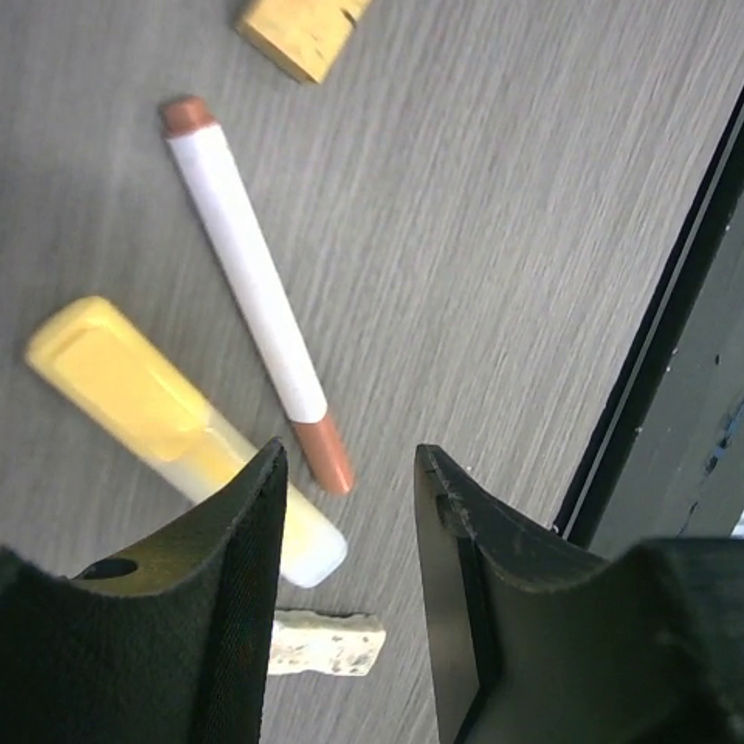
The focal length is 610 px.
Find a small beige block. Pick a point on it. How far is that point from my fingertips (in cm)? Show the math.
Where the fingertips would meet: pixel (355, 450), depth ≈ 14.9 cm
Small beige block: pixel (326, 639), depth ≈ 21.9 cm
Ahead = object depth − fingertip depth = 21.9 − 14.9 = 7.0 cm
Right of the fingertips ≈ -1.2 cm
Down from the fingertips ≈ 7.7 cm
Total distance = √(ahead² + right² + down²) = √(7.0² + (-1.2)² + 7.7²) = 10.5 cm
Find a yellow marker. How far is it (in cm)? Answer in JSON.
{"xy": [143, 396], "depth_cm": 15.4}
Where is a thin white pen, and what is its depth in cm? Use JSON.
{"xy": [251, 287], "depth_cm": 16.6}
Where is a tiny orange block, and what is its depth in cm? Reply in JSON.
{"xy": [299, 31], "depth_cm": 14.1}
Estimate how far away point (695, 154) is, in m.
0.23
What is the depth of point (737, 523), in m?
0.33
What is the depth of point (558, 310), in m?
0.22
